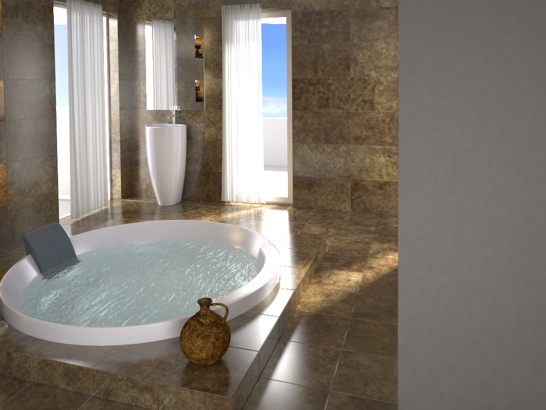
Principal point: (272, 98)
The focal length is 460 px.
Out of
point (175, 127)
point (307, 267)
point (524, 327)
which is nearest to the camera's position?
point (524, 327)

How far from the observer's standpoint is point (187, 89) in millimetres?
5407

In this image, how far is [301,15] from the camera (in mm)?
4972

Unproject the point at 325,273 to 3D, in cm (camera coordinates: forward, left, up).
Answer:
(334, -38, -126)

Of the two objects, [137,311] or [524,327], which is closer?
[524,327]

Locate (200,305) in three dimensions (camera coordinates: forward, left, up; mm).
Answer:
(2070, 325, -925)

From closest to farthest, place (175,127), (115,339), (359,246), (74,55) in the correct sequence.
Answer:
(115,339) < (359,246) < (74,55) < (175,127)

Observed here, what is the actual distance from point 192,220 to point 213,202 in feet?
4.58

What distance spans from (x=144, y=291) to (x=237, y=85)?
2.69m

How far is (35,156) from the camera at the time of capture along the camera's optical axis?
14.0ft

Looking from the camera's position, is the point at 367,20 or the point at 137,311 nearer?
the point at 137,311

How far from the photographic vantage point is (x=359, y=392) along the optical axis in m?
2.05

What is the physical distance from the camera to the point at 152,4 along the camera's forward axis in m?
5.52

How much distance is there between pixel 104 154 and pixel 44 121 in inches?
35.0

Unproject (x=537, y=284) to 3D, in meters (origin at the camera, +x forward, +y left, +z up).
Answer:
(0.94, -0.54, -0.38)

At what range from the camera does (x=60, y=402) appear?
79.1 inches

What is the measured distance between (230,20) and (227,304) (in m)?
3.38

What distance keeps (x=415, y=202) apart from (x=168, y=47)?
4.79m

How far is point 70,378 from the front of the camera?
2.08m

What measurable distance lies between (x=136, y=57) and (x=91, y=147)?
124cm

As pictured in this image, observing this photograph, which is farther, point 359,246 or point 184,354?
point 359,246

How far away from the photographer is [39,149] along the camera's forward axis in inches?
170

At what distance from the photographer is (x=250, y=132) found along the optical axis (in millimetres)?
5168
